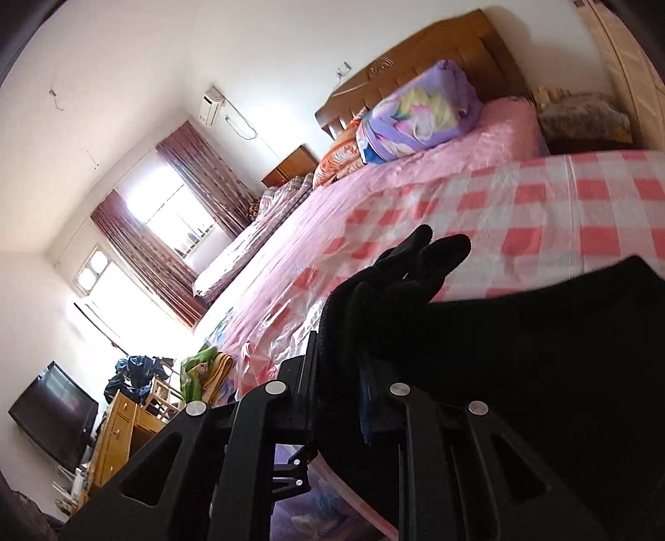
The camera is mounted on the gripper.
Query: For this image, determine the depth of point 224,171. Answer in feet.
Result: ~12.5 ft
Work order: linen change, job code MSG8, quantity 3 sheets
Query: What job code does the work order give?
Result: The job code is MSG8.
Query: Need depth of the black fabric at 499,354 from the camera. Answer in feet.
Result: ~0.6 ft
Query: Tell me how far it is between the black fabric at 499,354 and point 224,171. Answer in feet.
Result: ~14.8 ft
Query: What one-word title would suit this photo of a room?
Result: Bedroom
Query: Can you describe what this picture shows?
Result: A black gripper is at a dark piece of fabric on a bed with a checked cover, in a tilted view of a bedroom with curtained windows, a television and wooden furniture.
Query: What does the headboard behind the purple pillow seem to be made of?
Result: It seems to be made of brown wood.
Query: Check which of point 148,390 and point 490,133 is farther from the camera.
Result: Point 148,390
